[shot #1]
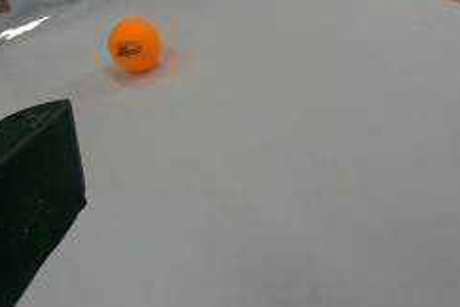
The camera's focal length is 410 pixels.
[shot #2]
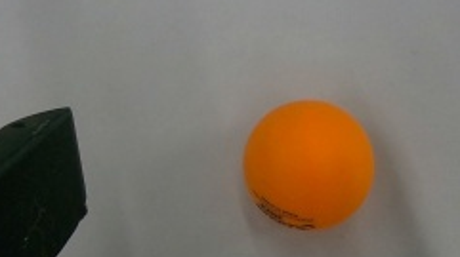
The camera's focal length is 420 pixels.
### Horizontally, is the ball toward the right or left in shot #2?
right

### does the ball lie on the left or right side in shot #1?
left

